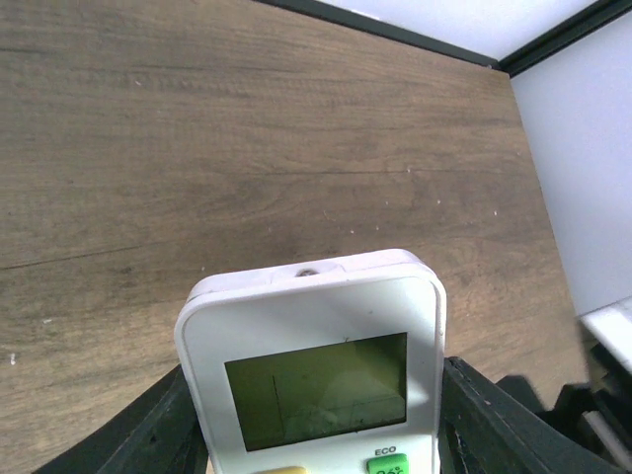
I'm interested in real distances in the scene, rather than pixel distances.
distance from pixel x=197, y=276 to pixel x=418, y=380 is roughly 0.219 m
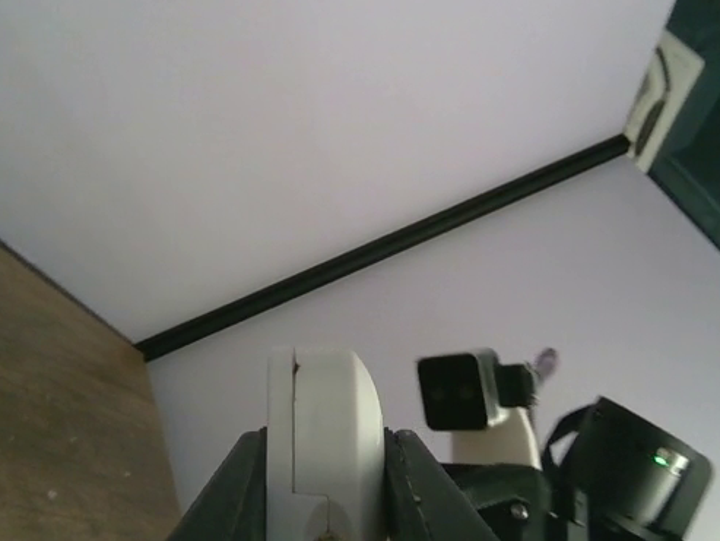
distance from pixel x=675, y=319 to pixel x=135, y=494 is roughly 0.818 m
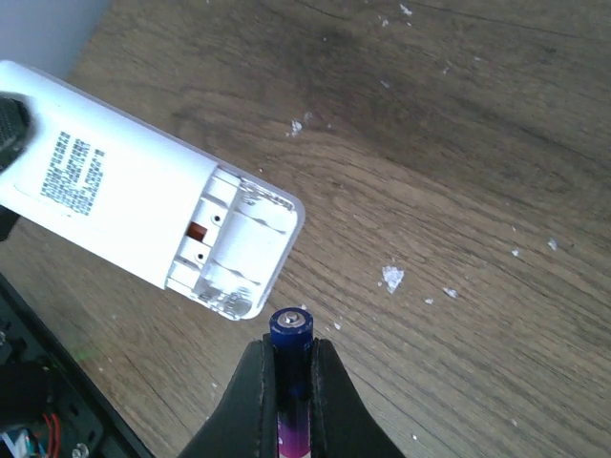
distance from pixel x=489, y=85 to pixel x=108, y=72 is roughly 0.432 m
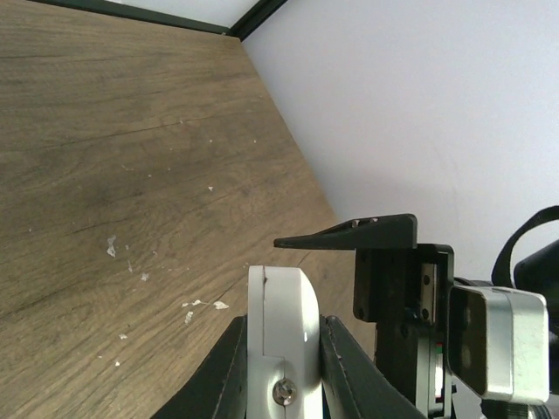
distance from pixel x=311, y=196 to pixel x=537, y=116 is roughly 0.430 m
